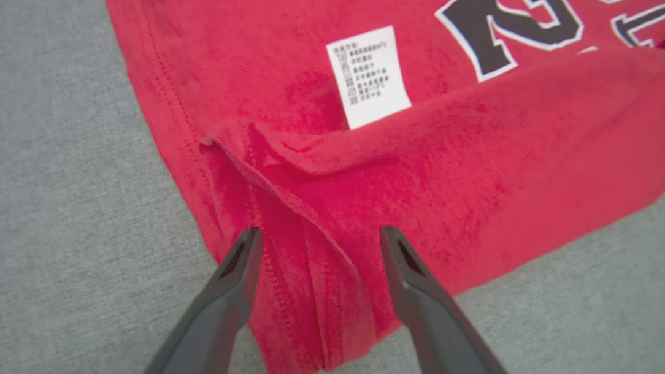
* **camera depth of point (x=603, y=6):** 166 millimetres
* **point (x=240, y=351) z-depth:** 118 millimetres
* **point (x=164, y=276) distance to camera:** 121 millimetres
